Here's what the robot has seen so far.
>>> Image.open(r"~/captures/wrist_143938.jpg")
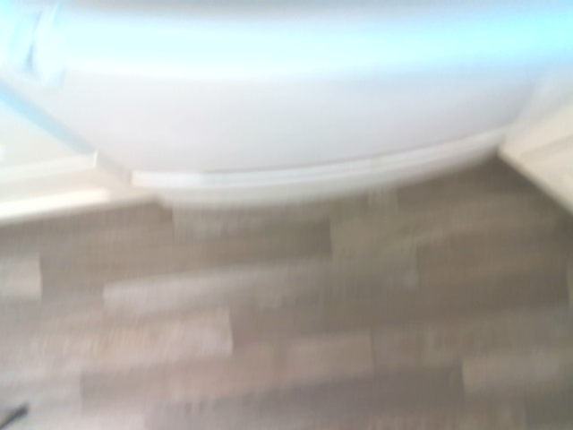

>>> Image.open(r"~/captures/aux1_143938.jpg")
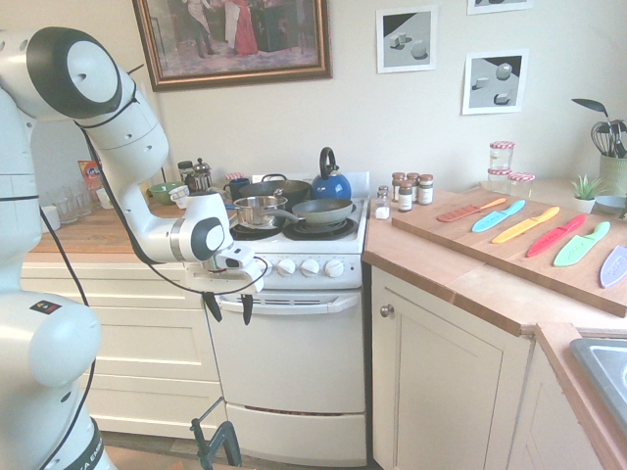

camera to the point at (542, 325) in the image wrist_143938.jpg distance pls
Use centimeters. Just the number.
100
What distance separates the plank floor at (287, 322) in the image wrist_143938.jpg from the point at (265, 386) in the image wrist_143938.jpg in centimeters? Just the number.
12
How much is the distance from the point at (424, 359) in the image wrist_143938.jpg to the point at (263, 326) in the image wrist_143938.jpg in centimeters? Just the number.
30
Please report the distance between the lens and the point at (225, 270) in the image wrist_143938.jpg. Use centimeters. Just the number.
98
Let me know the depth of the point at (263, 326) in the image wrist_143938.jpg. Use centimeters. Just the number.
98
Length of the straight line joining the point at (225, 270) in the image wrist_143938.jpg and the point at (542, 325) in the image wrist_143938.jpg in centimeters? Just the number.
58
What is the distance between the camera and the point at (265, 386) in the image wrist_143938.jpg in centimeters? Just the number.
97
